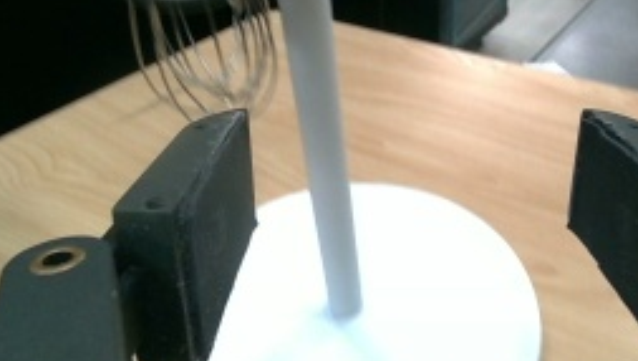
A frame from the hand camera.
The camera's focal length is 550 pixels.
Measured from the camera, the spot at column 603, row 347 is 27.9 cm away.
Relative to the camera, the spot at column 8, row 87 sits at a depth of 113.7 cm.
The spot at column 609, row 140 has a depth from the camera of 8.8 cm.
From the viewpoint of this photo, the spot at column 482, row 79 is 51.2 cm away.
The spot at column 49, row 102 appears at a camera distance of 120.7 cm.
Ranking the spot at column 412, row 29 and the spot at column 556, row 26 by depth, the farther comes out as the spot at column 556, row 26.
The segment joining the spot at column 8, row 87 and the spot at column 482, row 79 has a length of 99.2 cm.
